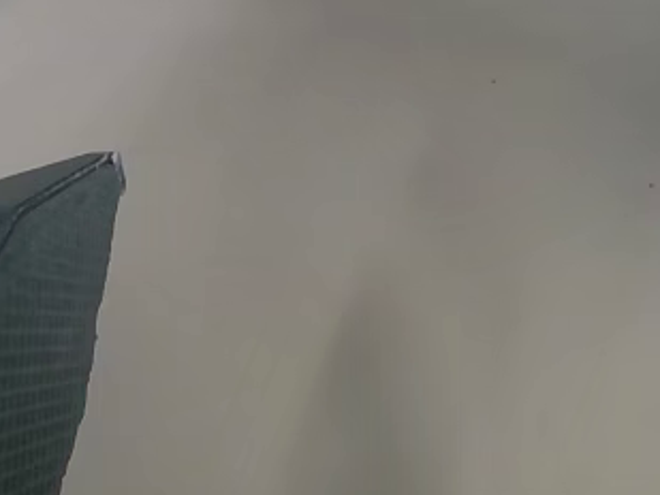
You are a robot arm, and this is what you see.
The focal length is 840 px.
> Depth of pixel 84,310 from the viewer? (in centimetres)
8.9 centimetres
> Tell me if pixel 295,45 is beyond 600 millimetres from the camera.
No
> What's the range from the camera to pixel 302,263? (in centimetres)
20.6 centimetres
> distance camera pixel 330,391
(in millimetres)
180 millimetres
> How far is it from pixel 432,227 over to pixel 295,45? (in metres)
0.101 metres
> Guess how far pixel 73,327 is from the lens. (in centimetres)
8.6 centimetres
